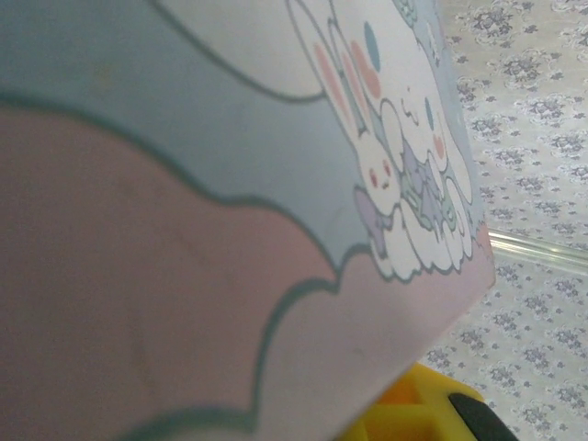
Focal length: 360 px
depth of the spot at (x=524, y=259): 85.0 cm.
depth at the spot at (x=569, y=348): 75.7 cm.
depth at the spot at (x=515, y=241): 85.1 cm.
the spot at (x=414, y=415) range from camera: 5.7 cm.
